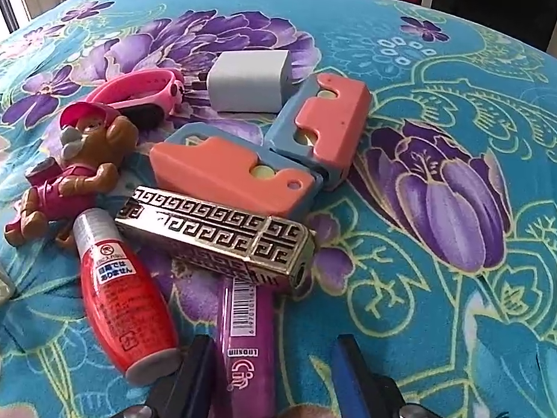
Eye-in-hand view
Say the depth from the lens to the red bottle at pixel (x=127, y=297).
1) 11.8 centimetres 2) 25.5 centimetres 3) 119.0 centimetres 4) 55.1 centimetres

1

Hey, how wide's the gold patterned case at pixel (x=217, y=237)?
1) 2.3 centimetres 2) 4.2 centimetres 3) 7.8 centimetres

1

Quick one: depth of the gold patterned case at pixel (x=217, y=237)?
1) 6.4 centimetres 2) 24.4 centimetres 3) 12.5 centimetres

3

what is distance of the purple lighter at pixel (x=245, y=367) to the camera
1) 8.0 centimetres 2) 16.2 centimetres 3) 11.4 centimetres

3

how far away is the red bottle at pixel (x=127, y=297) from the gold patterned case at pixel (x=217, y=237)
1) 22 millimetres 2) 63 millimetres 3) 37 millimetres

3

